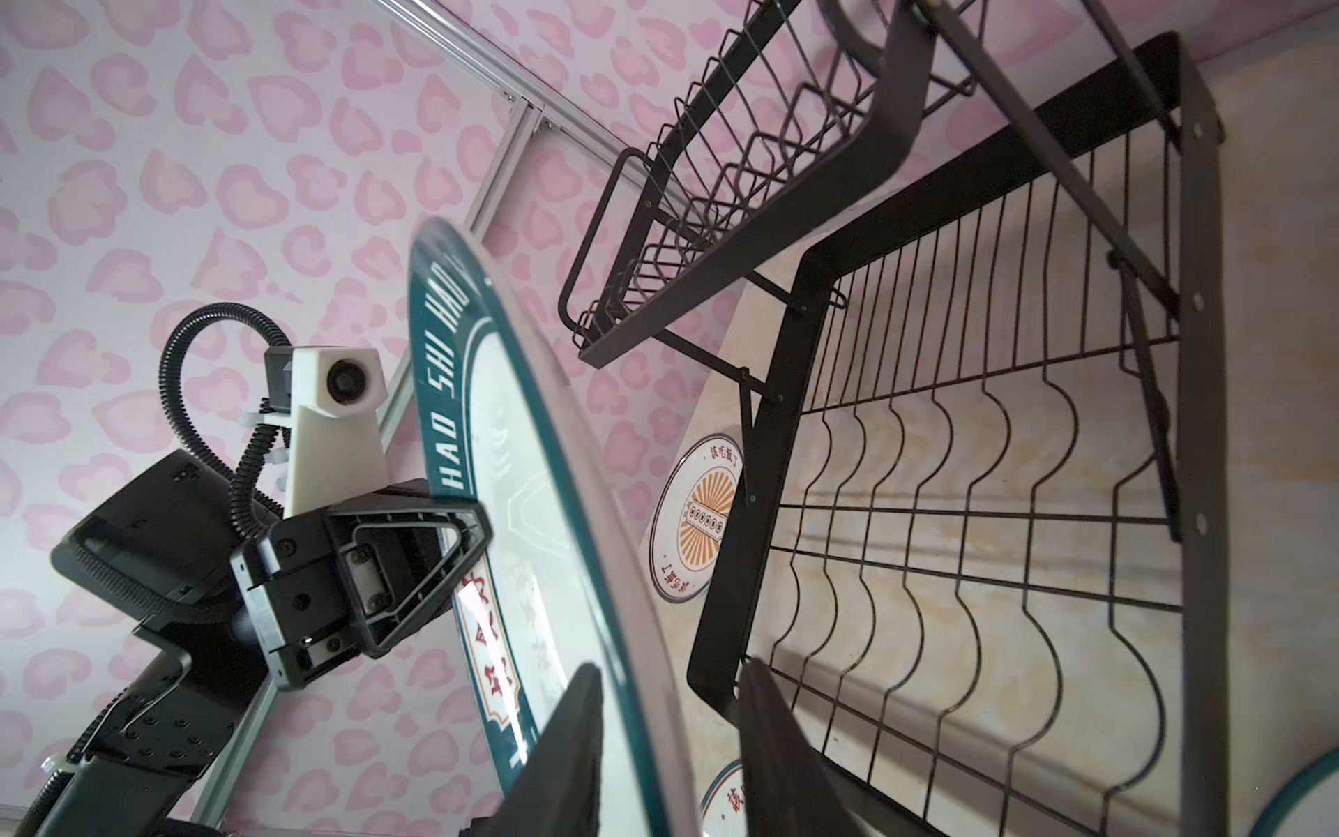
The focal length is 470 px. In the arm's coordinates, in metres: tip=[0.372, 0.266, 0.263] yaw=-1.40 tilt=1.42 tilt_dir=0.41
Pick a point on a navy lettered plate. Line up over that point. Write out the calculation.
Navy lettered plate: pixel (560, 614)
Where the gripper would land: (1198, 835)
Gap right in the image ≈ -0.072 m
Gap up in the image ≈ 0.045 m
Image right, in the arm's axes = (cos(yaw), sin(yaw)) = (cos(-1.40), sin(-1.40)) = (0.170, -0.985)
Image up, in the arm's axes = (-sin(yaw), cos(yaw)) = (0.985, 0.170)
Move = gap right * image right + gap up * image up = -0.072 * (0.170, -0.985) + 0.045 * (0.985, 0.170) = (0.032, 0.079) m
New position = tip + move = (0.372, 0.266) + (0.032, 0.079) = (0.404, 0.345) m
Distance to move = sqrt(0.032^2 + 0.079^2) = 0.085 m
Lined up to begin with (within 0.02 m)? 0.085 >= 0.02, so no
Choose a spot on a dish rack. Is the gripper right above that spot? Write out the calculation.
Dish rack: pixel (969, 582)
Where the gripper would land: (1198, 835)
Gap right in the image ≈ -0.035 m
Gap up in the image ≈ 0.119 m
Image right, in the arm's axes = (cos(yaw), sin(yaw)) = (cos(-1.40), sin(-1.40)) = (0.170, -0.985)
Image up, in the arm's axes = (-sin(yaw), cos(yaw)) = (0.985, 0.170)
Move = gap right * image right + gap up * image up = -0.035 * (0.170, -0.985) + 0.119 * (0.985, 0.170) = (0.111, 0.055) m
New position = tip + move = (0.372, 0.266) + (0.111, 0.055) = (0.483, 0.321) m
Distance to move = sqrt(0.111^2 + 0.055^2) = 0.124 m
Lined up (within 0.02 m)? 0.124 >= 0.02, so no
